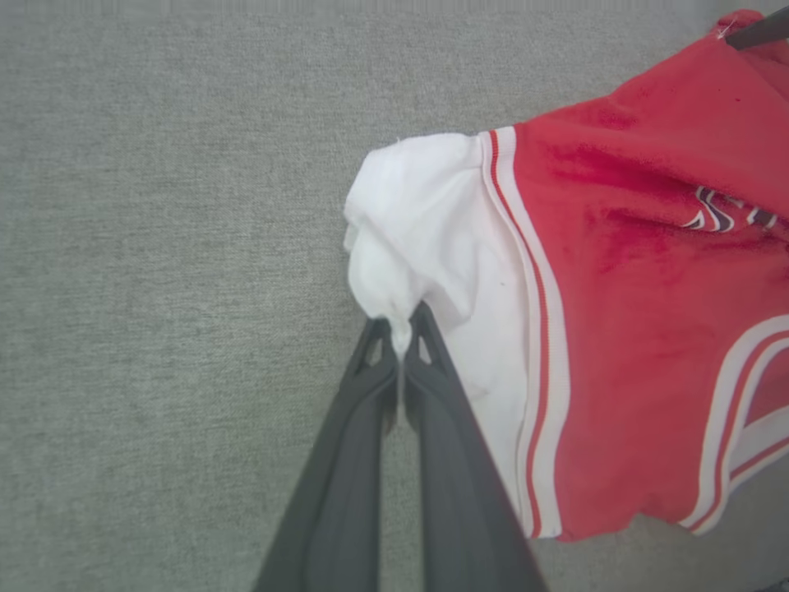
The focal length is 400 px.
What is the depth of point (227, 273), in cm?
15.4
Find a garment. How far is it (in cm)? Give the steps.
Position in the image: (632, 270)
Edges: (602, 96), (748, 478)
Apparent size = sqrt((748 - 602)**2 + (478 - 96)**2) = 409 px
Real size ~ 19.6 cm
Depth = focal length * real size / apparent size = 400 * 19.6 / 409 = 19.2 cm
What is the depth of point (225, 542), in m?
0.13
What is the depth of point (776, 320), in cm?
18.9
